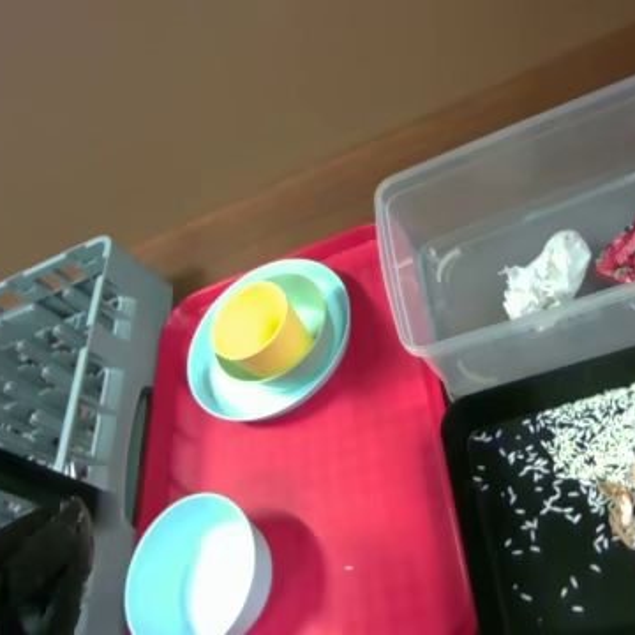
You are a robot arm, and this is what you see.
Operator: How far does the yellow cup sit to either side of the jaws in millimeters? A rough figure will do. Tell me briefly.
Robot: I'd say 88 mm to the left.
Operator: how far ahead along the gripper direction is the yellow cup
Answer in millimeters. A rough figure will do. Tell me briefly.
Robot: Roughly 351 mm.
